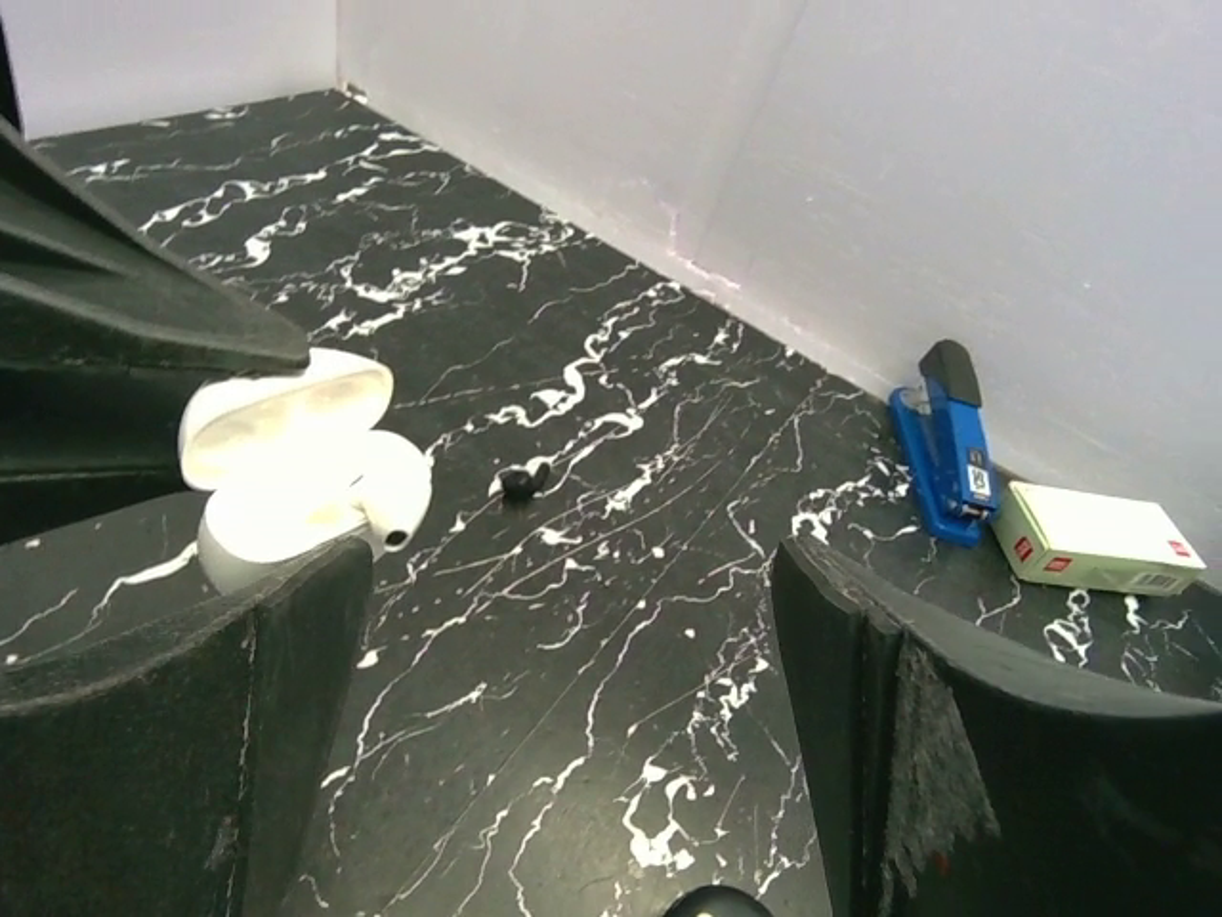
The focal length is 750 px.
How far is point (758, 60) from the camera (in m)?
0.515
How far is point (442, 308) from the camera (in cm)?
49.1
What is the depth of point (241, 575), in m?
0.138
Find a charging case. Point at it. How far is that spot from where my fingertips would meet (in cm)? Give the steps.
Where the fingertips would meet: at (571, 550), depth: about 14.9 cm
Charging case: at (291, 457), depth: about 15.2 cm
Ahead = object depth - fingertip depth = 15.2 - 14.9 = 0.3 cm
Right of the fingertips: about -5.7 cm
Down from the fingertips: about -1.8 cm
Straight-line distance = sqrt(ahead^2 + right^2 + down^2) = sqrt(0.3^2 + (-5.7)^2 + (-1.8)^2) = 6.0 cm
